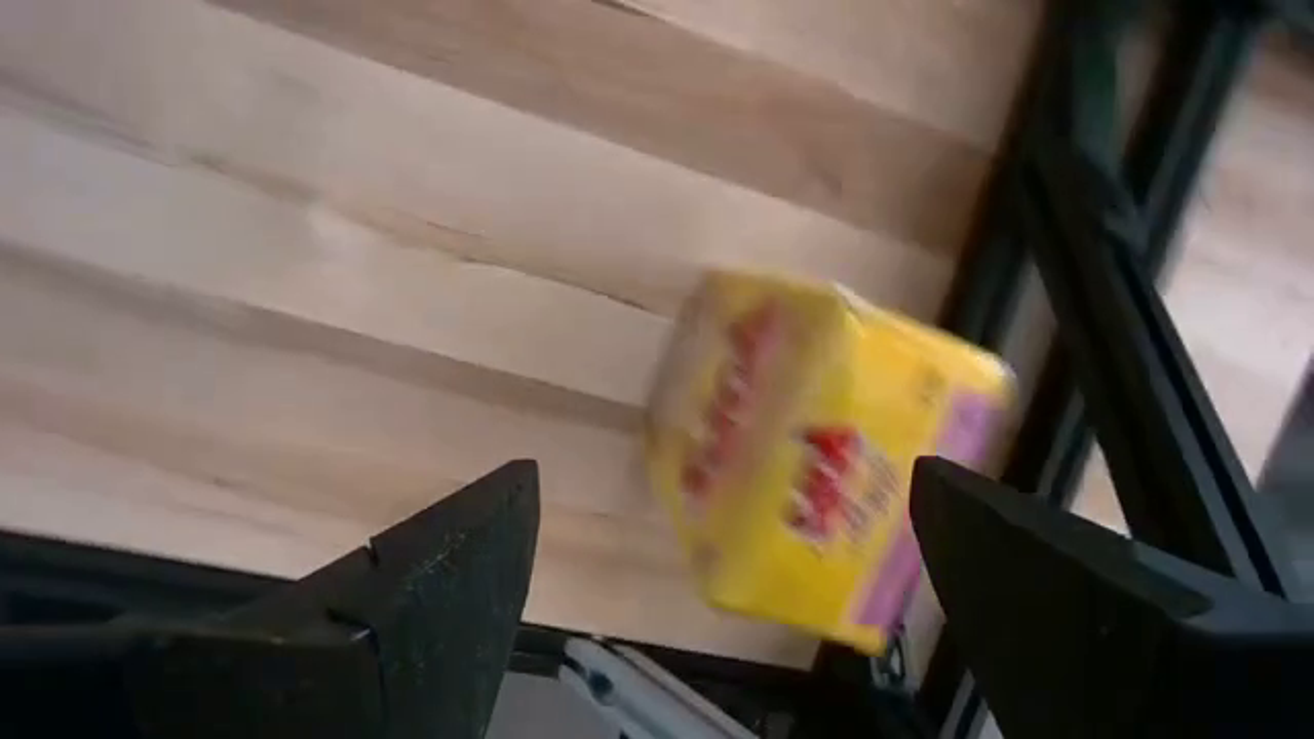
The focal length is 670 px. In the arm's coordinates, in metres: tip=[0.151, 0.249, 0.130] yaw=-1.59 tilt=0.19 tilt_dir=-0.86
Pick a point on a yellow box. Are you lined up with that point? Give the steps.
Yellow box: pixel (814, 389)
Going straight down, the gripper lands at: (645, 333)
Error right in the image ≈ 0.022 m
Error up in the image ≈ 0.008 m (measured parallel to the ground, though from here the point appears below the landing spot)
Image right, in the arm's axes = (cos(yaw), sin(yaw)) = (cos(-1.59), sin(-1.59)) = (-0.019, -1.000)
Image up, in the arm's axes = (-sin(yaw), cos(yaw)) = (1.000, -0.019)
Move = error right · image right + error up · image up = 0.022 · (-0.019, -1.000) + 0.008 · (1.000, -0.019) = (0.008, -0.022) m
Goal = tip + move = (0.151, 0.249) + (0.008, -0.022) = (0.159, 0.227) m
Length of the move = √(0.008² + (-0.022)²) = 0.023 m
Lined up (within 0.02 m)? 0.023 ≥ 0.02, so no
